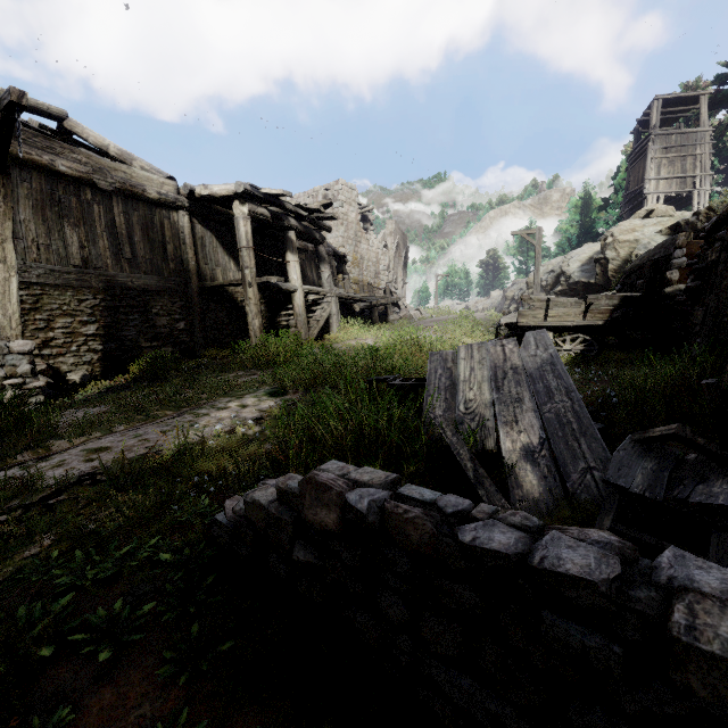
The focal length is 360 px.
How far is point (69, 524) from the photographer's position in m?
2.57

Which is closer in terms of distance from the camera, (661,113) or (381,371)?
(381,371)

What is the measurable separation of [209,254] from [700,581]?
518 inches

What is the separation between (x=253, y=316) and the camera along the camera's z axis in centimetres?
1036

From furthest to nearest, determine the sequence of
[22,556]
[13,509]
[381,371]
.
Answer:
[381,371]
[13,509]
[22,556]

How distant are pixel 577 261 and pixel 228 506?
2591 cm

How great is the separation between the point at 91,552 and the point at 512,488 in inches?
115

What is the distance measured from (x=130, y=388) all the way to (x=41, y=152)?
5594mm

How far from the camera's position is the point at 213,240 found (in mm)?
12062

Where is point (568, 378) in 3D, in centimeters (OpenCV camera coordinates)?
(197, 14, 352)

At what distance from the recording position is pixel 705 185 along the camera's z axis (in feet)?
74.3

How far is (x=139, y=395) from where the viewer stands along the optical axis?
631 centimetres

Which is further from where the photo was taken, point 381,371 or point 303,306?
point 303,306

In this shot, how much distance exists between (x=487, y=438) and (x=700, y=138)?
31599 mm

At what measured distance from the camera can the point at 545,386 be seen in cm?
352

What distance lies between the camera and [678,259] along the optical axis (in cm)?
888

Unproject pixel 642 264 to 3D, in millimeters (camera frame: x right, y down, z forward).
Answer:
(8966, -3209, 11734)

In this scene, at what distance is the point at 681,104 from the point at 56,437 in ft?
118

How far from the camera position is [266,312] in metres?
14.2

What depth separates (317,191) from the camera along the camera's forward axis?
27875mm

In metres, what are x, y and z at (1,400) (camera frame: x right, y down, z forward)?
(-4.55, 0.46, 4.57)

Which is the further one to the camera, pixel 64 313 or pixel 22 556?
pixel 64 313

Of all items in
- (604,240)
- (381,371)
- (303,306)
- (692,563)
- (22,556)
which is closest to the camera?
(692,563)
